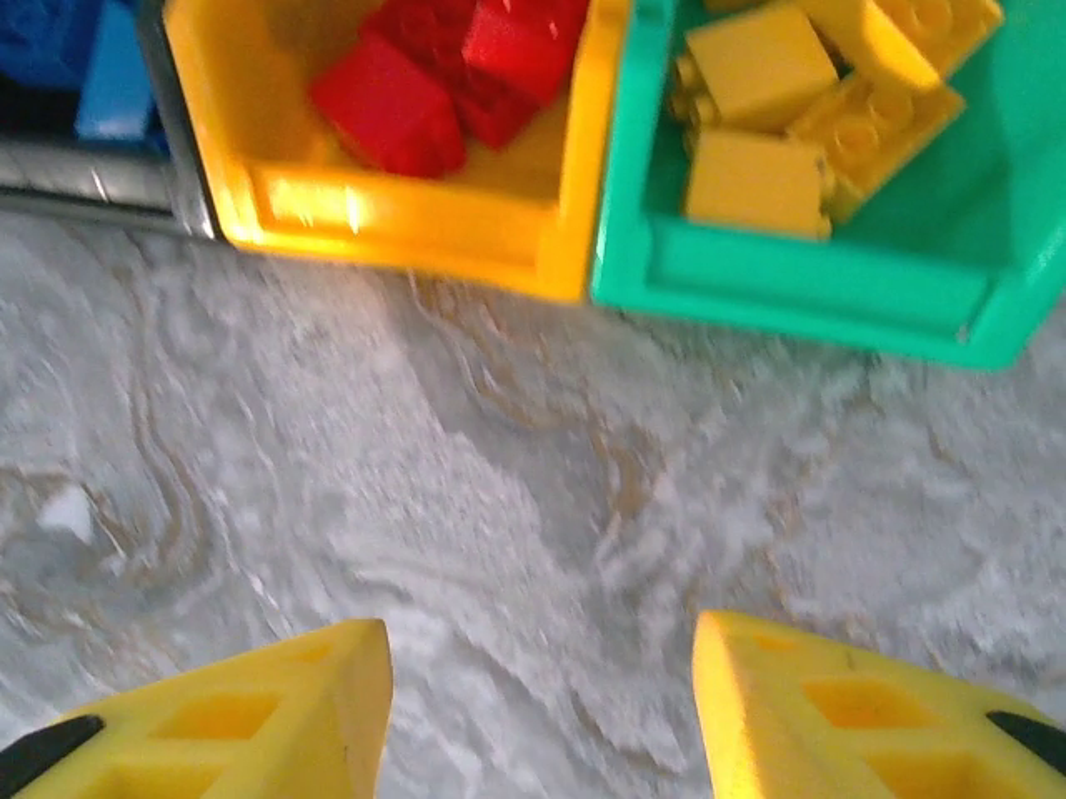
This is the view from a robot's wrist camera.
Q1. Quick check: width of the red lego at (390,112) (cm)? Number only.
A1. 3.5

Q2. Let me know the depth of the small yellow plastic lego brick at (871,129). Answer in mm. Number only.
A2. 203

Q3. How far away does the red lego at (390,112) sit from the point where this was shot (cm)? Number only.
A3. 21.3

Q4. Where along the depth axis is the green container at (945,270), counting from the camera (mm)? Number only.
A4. 172

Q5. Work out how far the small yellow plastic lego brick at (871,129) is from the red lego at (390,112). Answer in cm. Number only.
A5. 15.4

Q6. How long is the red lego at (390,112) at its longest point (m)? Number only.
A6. 0.050

